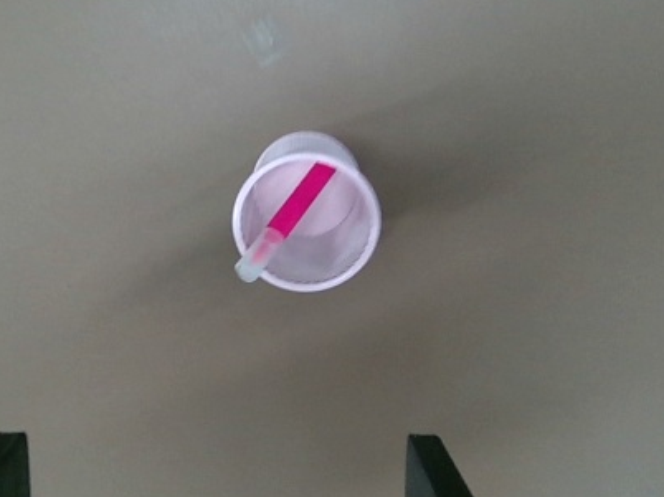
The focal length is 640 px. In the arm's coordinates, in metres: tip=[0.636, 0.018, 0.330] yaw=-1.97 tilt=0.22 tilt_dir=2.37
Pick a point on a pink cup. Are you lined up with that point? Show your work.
Pink cup: pixel (347, 258)
Going straight down, the gripper lands at: (280, 169)
Error right in the picture ~ 0.045 m
Error up in the picture ~ -0.048 m
Picture right, in the arm's axes = (cos(yaw), sin(yaw)) = (cos(-1.97), sin(-1.97)) = (-0.389, -0.921)
Picture up, in the arm's axes = (-sin(yaw), cos(yaw)) = (0.921, -0.389)
Move = error right * picture right + error up * picture up = 0.045 * (-0.389, -0.921) + (-0.048) * (0.921, -0.389) = (-0.062, -0.023) m
New position = tip + move = (0.636, 0.018) + (-0.062, -0.023) = (0.574, -0.005) m
Distance to move = sqrt((-0.062)**2 + (-0.023)**2) = 0.066 m
Lined up (within 0.02 m)? 0.066 >= 0.02, so no
